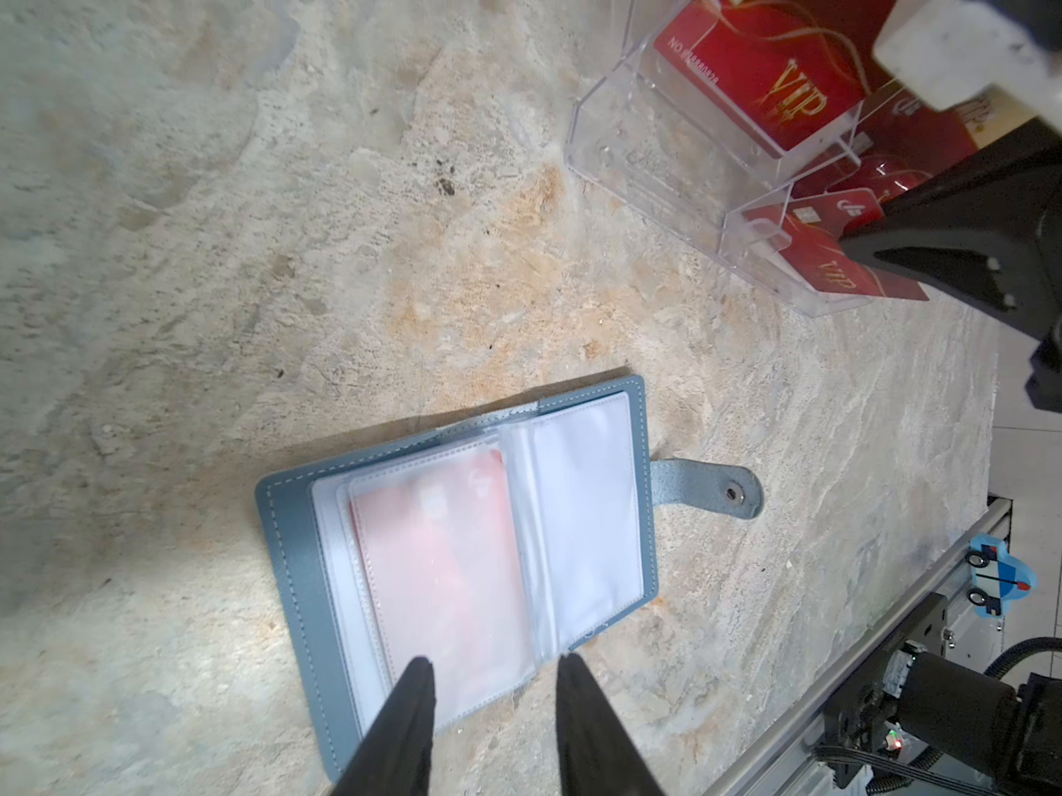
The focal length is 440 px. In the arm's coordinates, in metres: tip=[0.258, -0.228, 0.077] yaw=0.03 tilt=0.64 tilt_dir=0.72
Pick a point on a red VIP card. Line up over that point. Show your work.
Red VIP card: pixel (779, 56)
Going straight down, the gripper lands at: (397, 577)
Gap right in the image ≈ 0.131 m
Gap up in the image ≈ 0.170 m
Image right, in the arm's axes = (cos(yaw), sin(yaw)) = (cos(0.03), sin(0.03)) = (1.000, 0.030)
Image up, in the arm's axes = (-sin(yaw), cos(yaw)) = (-0.030, 1.000)
Move = gap right × image right + gap up × image up = 0.131 × (1.000, 0.030) + 0.170 × (-0.030, 1.000) = (0.126, 0.174) m
New position = tip + move = (0.258, -0.228) + (0.126, 0.174) = (0.384, -0.054) m
Distance to move = √(0.126² + 0.174²) = 0.215 m
Already lined up (within 0.02 m)? 0.215 ≥ 0.02, so no
